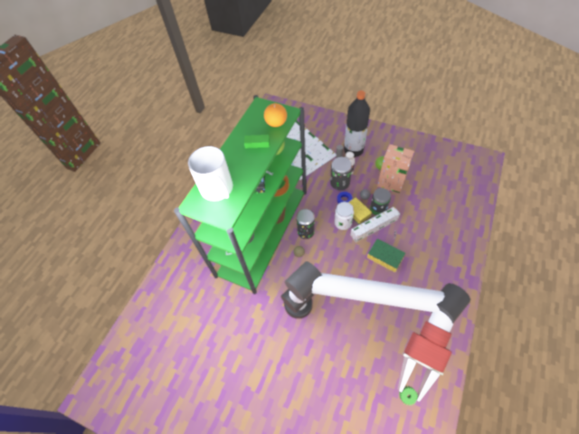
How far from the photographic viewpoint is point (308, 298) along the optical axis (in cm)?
119.0

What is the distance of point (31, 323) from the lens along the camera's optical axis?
215.7 cm

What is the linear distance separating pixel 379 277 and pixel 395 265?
72 millimetres

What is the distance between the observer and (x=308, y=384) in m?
1.159

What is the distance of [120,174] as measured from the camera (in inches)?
106.37

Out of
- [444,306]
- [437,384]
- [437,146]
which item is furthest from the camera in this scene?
[437,146]

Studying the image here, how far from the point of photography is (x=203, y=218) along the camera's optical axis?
0.962 m

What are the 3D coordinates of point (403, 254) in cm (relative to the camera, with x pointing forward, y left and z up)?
(132.9, -40.7, -13.4)

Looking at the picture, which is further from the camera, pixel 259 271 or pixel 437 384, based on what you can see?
pixel 259 271

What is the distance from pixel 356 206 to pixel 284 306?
18.94 inches

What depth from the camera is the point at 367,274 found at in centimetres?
133.7

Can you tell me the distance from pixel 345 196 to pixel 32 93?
2.057 meters

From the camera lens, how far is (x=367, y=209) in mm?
1435

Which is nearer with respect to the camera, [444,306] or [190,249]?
[444,306]

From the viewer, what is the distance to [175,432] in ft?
3.646

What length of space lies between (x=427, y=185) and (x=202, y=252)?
3.087ft

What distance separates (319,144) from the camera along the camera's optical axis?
1673 mm

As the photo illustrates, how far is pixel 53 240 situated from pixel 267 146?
2.056 meters

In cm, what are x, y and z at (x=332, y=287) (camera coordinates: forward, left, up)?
(99.6, -11.5, -19.1)

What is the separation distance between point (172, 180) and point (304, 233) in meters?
1.581

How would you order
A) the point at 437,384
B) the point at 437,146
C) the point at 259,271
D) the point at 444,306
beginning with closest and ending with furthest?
the point at 444,306 < the point at 437,384 < the point at 259,271 < the point at 437,146

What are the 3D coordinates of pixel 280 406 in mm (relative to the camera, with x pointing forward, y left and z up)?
(1131, 26, -578)

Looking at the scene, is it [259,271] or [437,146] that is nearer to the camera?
[259,271]
